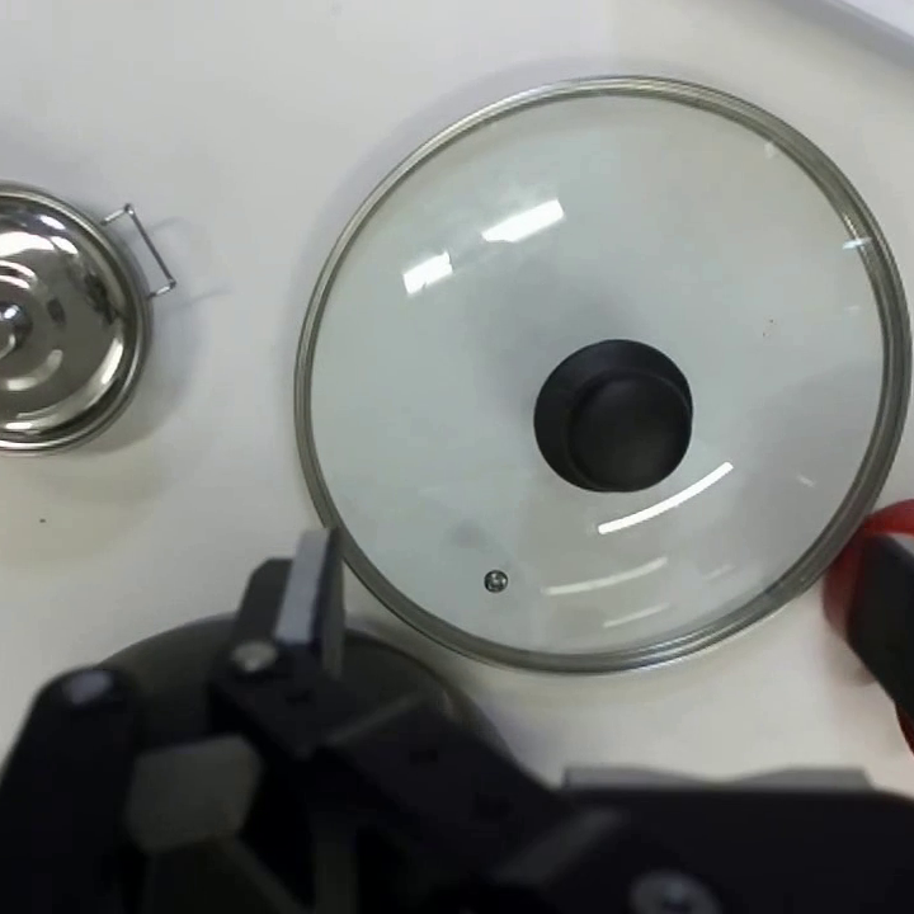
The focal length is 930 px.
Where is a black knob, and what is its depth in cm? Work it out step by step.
Location: (612, 401)
Endpoints: (535, 416), (692, 416)
Span in the image = 692 - 535 = 157 px
Actual span ~ 6.0 cm
Depth = focal length * actual span / span in the image = 930 * 6.0 / 157 = 35.5 cm
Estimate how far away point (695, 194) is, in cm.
37.5
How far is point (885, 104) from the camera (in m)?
0.368
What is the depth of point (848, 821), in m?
0.092
